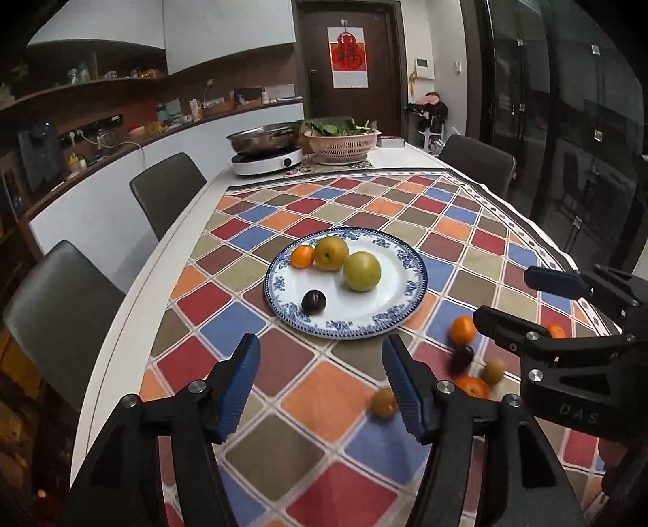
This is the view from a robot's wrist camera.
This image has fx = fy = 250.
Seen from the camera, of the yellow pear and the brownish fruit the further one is the yellow pear.
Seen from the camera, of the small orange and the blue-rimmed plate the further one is the small orange.
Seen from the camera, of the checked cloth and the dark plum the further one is the checked cloth.
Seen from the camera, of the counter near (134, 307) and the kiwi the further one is the counter.
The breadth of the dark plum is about 2.9 cm.
